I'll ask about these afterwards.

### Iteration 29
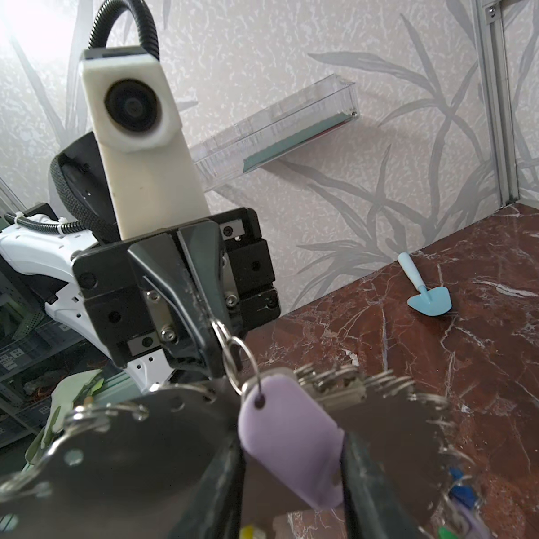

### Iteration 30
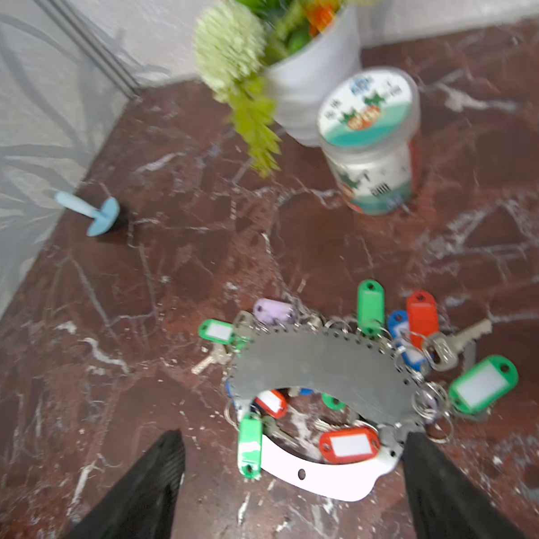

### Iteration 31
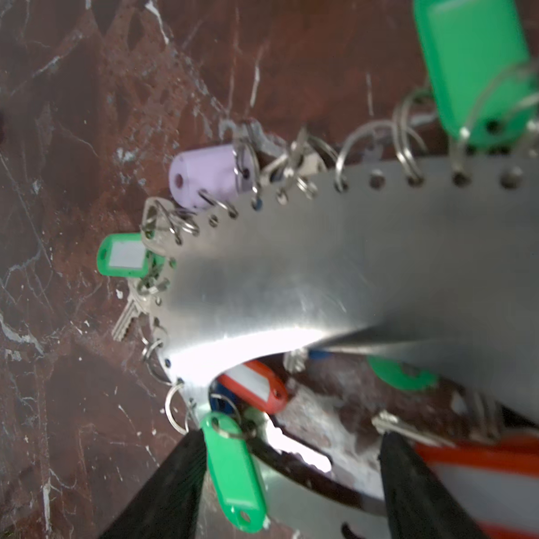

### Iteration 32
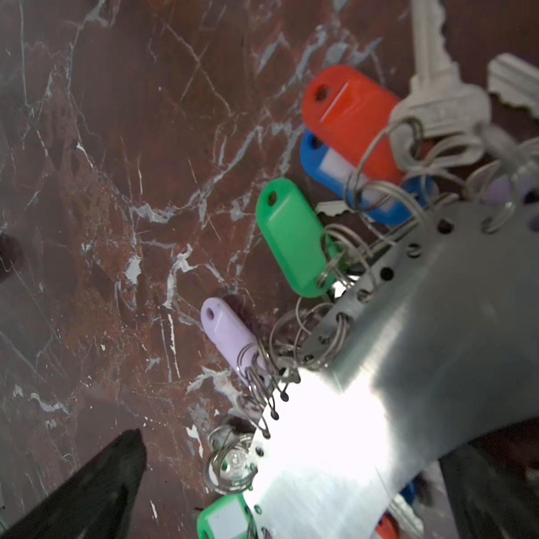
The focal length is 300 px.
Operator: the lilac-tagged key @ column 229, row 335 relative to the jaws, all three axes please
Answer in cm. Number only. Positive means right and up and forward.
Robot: [-2.6, 0.0, 5.1]
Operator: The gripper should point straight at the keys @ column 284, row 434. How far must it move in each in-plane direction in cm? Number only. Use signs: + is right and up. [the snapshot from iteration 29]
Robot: [0.0, 1.2]
